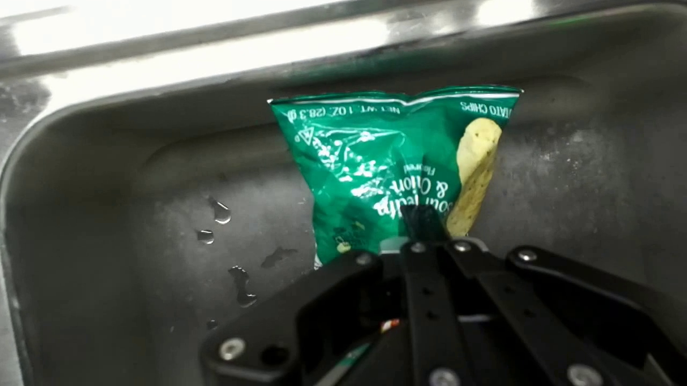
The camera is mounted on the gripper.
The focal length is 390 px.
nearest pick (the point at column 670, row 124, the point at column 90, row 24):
The point at column 90, row 24
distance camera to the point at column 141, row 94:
18 centimeters
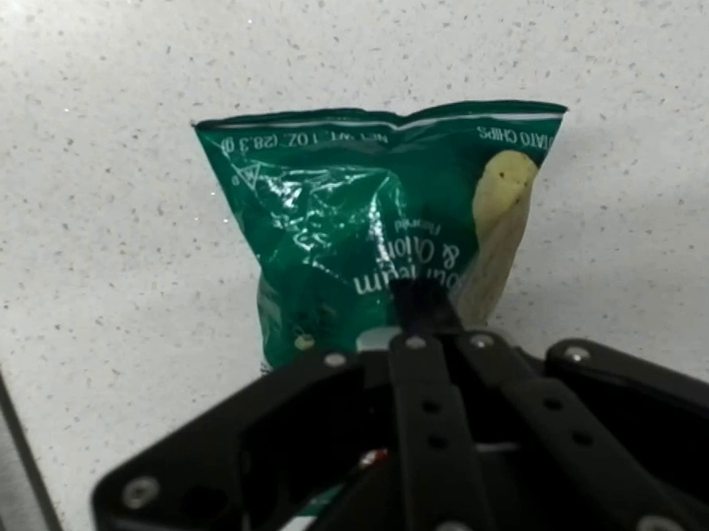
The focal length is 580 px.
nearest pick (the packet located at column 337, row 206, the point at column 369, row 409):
The point at column 369, row 409
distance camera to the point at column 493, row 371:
12 centimeters
